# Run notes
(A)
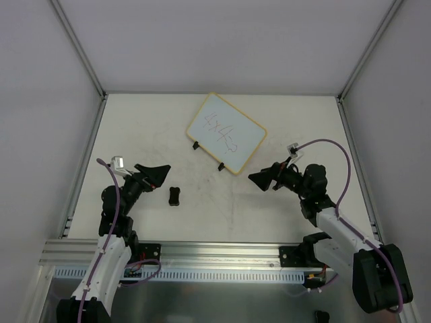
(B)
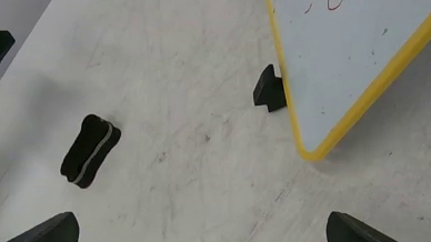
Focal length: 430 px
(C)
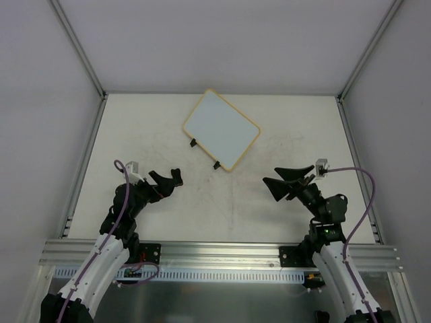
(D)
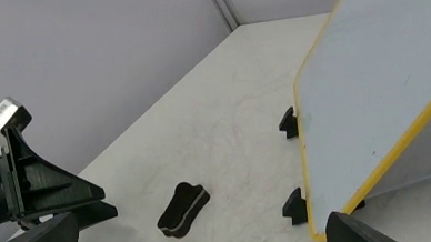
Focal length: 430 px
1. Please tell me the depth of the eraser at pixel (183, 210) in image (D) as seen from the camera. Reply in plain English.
Approximately 51.5 cm.
